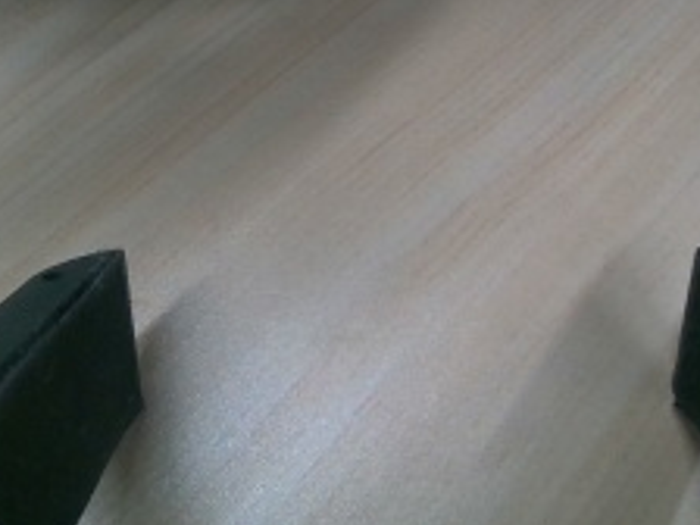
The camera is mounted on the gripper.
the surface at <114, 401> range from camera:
9 cm
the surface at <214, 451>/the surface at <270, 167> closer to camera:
the surface at <214, 451>
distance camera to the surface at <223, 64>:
13 cm
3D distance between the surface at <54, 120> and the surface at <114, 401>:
7 cm
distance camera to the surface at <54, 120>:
13 cm
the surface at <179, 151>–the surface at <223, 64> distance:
2 cm
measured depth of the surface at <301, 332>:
11 cm
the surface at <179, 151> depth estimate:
12 cm
